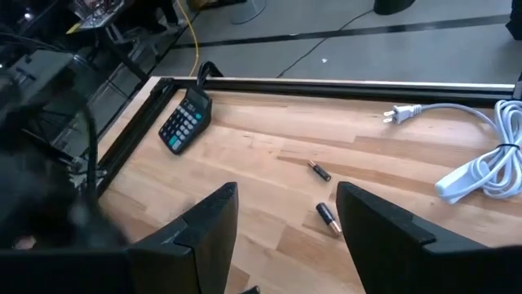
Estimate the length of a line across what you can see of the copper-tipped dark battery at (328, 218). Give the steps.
Real size ≈ 4.6 cm
Endpoints: (319, 204), (339, 233)
Apparent size = √((339 - 319)² + (233 - 204)²) = 35 px
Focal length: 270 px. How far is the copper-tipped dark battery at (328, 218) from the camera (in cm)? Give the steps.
Depth = focal length · real size / apparent size = 270 · 4.6 / 35 = 35.5 cm
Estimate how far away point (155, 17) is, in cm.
300.3
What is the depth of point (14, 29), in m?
2.617
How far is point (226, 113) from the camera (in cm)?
58.1
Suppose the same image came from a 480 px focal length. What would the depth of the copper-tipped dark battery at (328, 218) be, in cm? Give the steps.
Depth = focal length · real size / apparent size = 480 · 4.6 / 35 = 63.1 cm
